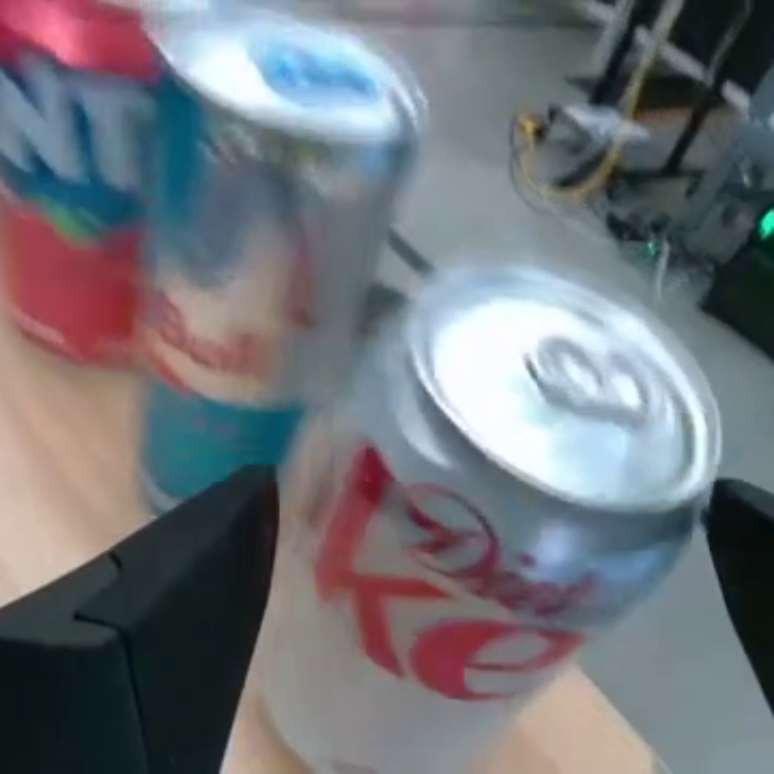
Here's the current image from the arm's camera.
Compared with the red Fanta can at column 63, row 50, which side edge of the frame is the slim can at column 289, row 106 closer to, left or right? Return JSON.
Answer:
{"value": "right"}
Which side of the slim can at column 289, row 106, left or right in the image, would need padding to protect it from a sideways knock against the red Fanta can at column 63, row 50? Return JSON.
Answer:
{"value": "left"}
